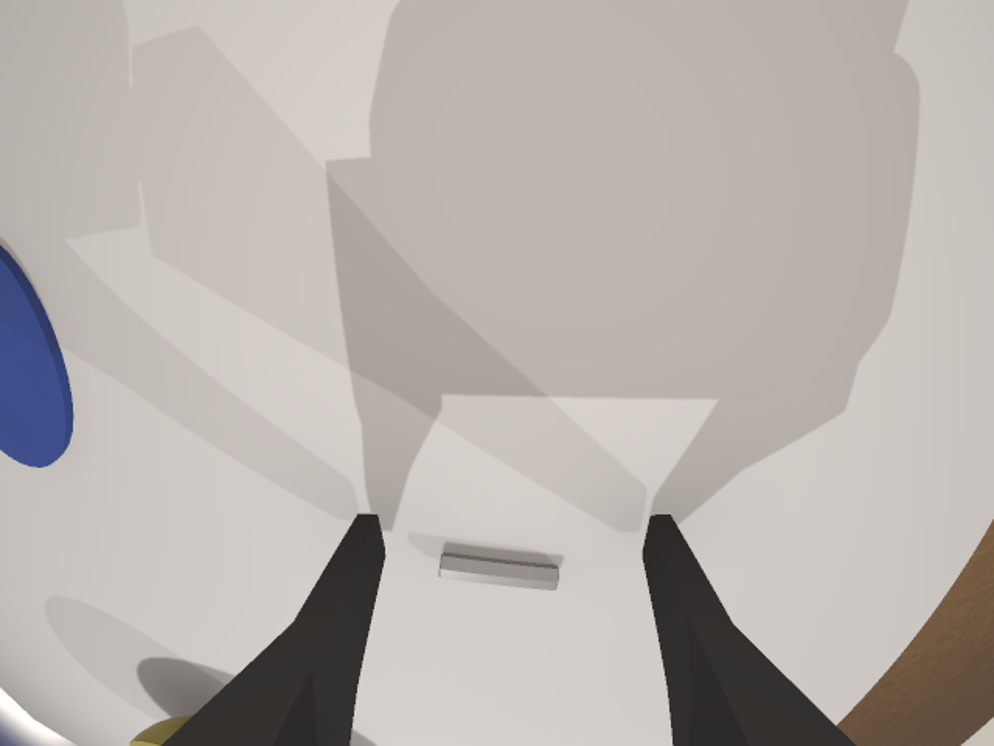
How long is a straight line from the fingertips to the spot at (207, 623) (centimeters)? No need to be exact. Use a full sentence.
The gap from the gripper tips to the spot at (207, 623) is around 14 cm.
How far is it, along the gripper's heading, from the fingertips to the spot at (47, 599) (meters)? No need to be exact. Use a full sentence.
Projected onto the approach axis, the distance from the fingertips to the spot at (47, 599) comes to 0.01 m.
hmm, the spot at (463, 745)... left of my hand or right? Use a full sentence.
Relative to the end effector, the spot at (463, 745) falls on the left.
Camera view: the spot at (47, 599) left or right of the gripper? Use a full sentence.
To line up with the spot at (47, 599), the gripper must shift left.
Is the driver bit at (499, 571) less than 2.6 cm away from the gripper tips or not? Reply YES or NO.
YES
